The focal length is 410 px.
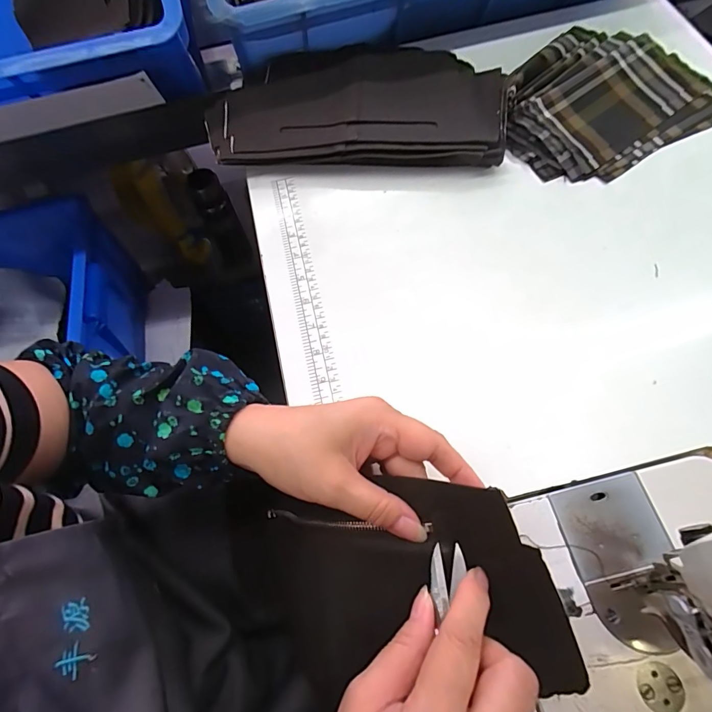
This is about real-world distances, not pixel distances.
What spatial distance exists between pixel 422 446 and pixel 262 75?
454 mm

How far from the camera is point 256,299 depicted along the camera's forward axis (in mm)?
1061

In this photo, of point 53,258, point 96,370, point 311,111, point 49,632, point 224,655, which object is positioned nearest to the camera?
point 49,632

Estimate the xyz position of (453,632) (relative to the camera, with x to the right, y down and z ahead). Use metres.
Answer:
(0.045, 0.128, 0.188)

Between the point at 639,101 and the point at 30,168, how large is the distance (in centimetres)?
74.9

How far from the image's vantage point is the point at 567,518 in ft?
0.907

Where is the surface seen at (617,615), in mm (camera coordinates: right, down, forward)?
(163, 161, 253)

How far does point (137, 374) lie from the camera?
1.059 ft

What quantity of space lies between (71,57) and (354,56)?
0.291 metres

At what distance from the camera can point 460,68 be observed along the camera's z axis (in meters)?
0.457

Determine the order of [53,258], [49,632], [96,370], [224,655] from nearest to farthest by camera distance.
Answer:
[49,632]
[96,370]
[224,655]
[53,258]

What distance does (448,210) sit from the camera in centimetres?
41.3

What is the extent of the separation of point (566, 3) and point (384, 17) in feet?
0.776

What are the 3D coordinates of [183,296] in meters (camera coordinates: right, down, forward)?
(-0.338, -0.116, 0.795)

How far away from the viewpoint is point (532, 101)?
39.8 centimetres

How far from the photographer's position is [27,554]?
22.4cm

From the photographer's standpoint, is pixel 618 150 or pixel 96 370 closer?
pixel 96 370

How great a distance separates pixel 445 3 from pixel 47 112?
46.0cm

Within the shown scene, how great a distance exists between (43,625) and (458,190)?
0.450 metres

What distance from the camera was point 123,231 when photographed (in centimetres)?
84.5

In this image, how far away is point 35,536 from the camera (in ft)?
0.762

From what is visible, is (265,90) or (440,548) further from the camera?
(265,90)

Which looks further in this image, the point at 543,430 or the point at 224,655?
the point at 543,430
